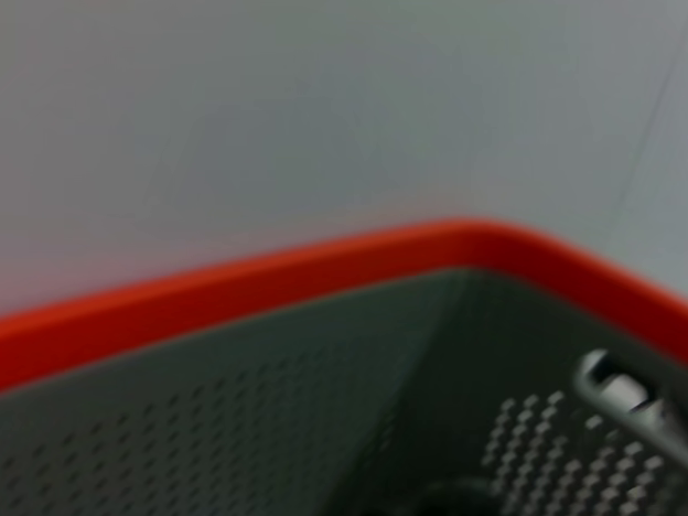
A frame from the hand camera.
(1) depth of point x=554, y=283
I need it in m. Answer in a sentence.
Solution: The camera is separated from point x=554, y=283 by 0.32 metres.
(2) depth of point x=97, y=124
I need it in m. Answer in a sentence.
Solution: The camera is separated from point x=97, y=124 by 0.21 metres.
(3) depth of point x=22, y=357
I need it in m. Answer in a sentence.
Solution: The camera is separated from point x=22, y=357 by 0.22 metres.
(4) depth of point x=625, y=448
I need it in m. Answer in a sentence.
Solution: The camera is separated from point x=625, y=448 by 0.32 metres.
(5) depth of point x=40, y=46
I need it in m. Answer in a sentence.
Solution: The camera is separated from point x=40, y=46 by 0.19 metres.
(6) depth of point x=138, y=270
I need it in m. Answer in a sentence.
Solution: The camera is separated from point x=138, y=270 by 0.24 metres.
